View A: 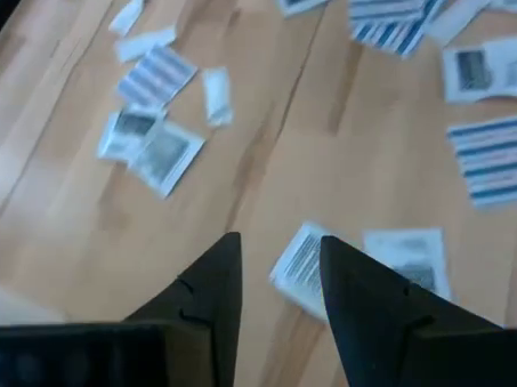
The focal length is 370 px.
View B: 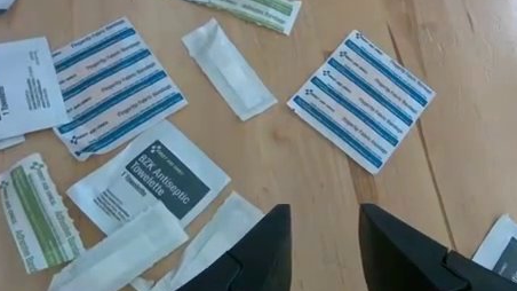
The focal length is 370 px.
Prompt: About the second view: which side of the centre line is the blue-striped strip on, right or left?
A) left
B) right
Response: B

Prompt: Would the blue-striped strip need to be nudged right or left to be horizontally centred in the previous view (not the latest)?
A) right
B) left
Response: B

